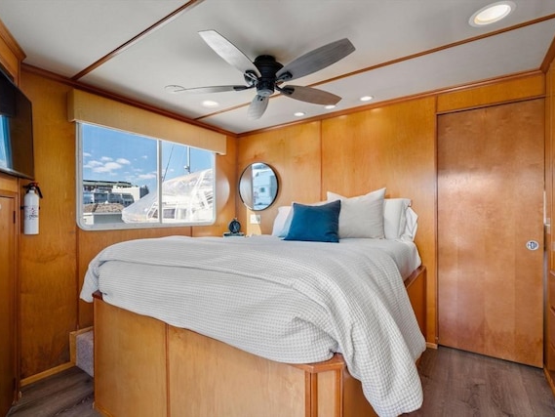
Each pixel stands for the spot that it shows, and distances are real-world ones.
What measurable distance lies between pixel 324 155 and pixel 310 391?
274cm

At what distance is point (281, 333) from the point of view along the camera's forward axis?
3.46 ft

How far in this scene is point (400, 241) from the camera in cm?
262

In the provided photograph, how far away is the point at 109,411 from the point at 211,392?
35.6 inches

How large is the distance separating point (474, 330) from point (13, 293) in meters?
3.62

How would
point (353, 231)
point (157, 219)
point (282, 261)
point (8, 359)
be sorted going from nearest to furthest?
point (282, 261), point (8, 359), point (353, 231), point (157, 219)

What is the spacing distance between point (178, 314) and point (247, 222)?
9.14ft

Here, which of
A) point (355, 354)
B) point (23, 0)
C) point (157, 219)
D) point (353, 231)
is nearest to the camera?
point (355, 354)

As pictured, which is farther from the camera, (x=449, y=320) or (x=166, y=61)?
(x=449, y=320)

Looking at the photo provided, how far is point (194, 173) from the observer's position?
148 inches

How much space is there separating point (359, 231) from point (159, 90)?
88.0 inches

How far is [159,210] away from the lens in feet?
10.6

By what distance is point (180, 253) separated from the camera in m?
1.52

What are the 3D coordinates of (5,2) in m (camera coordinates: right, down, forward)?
(-1.45, -1.10, 1.52)

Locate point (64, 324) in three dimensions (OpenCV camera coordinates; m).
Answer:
(-1.74, 0.95, 2.34)

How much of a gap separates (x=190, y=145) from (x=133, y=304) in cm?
231

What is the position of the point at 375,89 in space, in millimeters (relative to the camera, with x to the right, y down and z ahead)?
(896, -1097, 2723)

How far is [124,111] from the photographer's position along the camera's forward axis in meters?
2.74

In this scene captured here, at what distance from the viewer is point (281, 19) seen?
1.69m

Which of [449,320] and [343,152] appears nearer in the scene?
[449,320]

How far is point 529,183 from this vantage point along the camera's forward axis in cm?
244

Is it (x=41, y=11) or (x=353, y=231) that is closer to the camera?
(x=41, y=11)

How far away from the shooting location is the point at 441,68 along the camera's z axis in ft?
7.72
